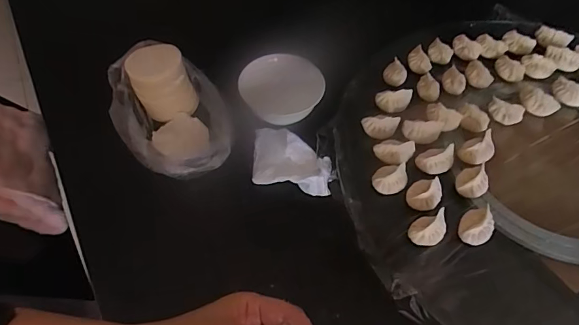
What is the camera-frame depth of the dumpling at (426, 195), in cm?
50.9
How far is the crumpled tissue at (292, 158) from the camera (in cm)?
58.0
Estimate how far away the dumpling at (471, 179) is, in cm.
52.3
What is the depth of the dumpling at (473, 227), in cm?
48.4
